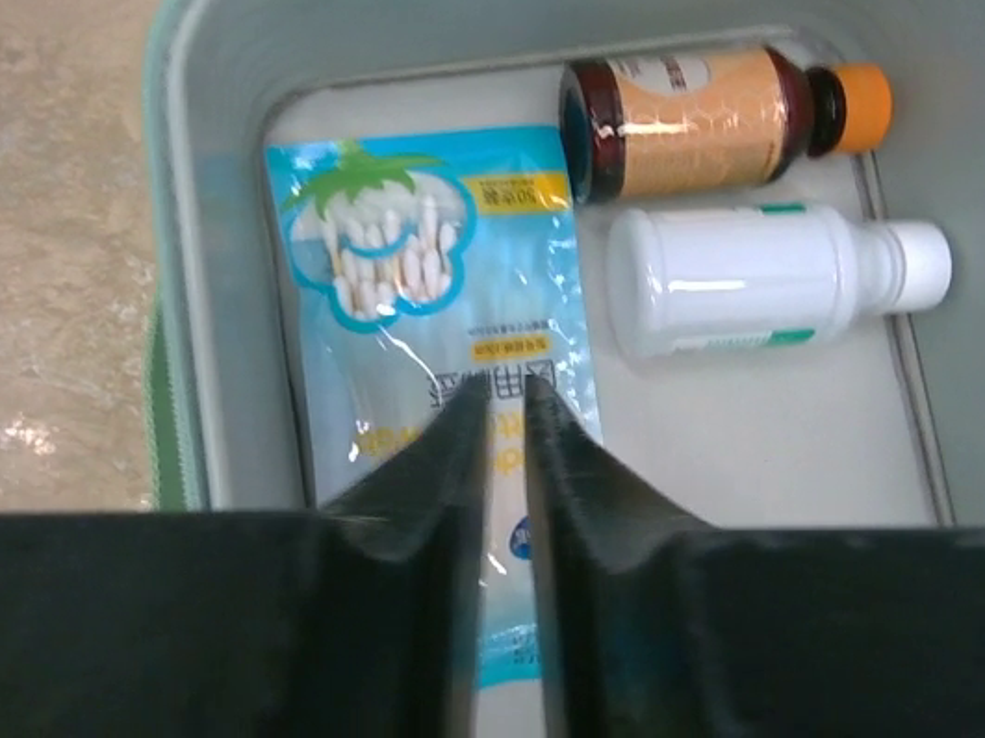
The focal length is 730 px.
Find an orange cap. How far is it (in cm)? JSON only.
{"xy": [865, 84], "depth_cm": 22.3}
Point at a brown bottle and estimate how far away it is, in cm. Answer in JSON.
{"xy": [659, 125], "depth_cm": 20.8}
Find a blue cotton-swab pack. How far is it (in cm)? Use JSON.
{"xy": [429, 245], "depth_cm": 22.6}
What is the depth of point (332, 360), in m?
0.220
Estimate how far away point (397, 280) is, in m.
0.224
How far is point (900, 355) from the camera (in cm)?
26.3
